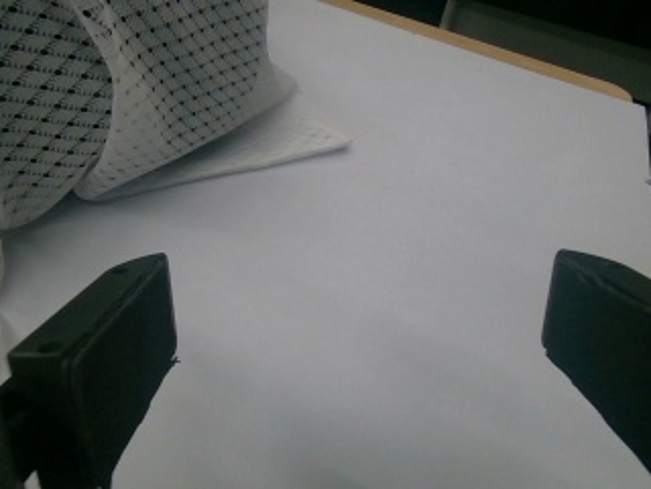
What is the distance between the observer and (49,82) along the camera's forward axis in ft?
0.500

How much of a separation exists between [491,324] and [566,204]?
117 mm

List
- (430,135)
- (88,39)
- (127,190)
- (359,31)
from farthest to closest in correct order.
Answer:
1. (359,31)
2. (430,135)
3. (127,190)
4. (88,39)

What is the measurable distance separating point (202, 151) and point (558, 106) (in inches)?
11.39

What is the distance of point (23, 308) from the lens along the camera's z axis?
0.165 m

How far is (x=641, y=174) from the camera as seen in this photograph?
300mm

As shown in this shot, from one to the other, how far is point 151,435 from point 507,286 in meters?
0.163

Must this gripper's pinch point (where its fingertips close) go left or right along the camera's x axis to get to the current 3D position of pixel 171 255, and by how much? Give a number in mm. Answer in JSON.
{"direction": "left", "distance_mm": 75}

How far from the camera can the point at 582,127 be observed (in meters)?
0.338

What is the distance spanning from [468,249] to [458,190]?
0.156 ft

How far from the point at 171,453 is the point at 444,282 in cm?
13.2

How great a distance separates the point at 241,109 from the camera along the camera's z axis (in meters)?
0.235

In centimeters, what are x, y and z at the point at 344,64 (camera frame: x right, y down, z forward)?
(1.5, -14.4, 35.3)

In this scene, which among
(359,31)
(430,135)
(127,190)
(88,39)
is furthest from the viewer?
(359,31)

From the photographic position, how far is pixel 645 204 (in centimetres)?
27.4

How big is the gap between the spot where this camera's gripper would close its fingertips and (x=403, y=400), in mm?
73

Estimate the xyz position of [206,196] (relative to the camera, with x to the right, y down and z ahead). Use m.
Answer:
(-0.060, -0.024, 0.222)

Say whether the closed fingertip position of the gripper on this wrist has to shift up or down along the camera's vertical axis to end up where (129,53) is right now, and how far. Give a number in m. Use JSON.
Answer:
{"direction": "up", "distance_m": 0.075}

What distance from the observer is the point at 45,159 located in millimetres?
167

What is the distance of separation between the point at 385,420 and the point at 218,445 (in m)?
0.057

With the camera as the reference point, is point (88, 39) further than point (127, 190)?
No

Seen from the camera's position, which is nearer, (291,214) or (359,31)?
(291,214)

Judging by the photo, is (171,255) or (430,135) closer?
(171,255)

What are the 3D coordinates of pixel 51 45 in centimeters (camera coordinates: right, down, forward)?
(-9.2, -6.7, 14.7)

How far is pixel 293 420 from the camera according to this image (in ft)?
0.489

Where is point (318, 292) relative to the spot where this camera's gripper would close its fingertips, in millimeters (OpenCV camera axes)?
(-11, 14, 76)

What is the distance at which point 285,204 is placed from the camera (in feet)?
0.739
